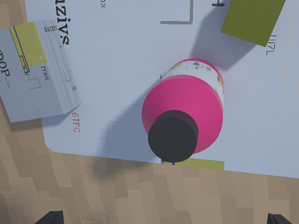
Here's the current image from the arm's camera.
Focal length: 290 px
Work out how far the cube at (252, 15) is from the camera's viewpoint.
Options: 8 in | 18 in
8 in
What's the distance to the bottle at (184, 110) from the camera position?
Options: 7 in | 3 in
7 in
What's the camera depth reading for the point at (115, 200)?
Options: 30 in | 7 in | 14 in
14 in
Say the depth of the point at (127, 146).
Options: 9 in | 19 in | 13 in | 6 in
13 in
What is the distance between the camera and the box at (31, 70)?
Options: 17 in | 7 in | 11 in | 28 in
11 in
